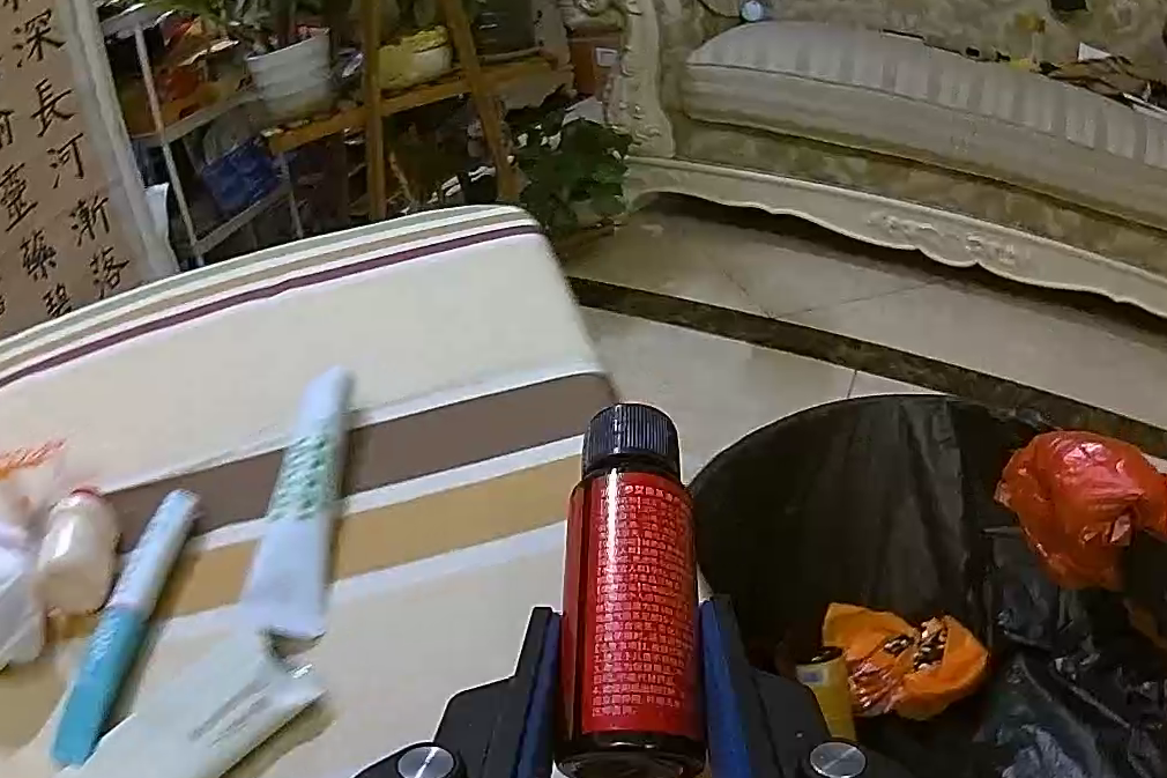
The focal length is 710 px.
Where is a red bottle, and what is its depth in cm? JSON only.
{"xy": [629, 601], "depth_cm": 10.8}
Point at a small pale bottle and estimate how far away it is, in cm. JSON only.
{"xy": [73, 560], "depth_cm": 16.2}
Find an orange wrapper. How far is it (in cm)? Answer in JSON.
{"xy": [902, 659], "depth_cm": 30.5}
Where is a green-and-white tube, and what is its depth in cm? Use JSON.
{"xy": [303, 521], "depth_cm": 18.5}
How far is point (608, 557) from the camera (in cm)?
11.4
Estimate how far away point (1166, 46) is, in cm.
123.3
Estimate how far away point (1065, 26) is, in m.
1.342
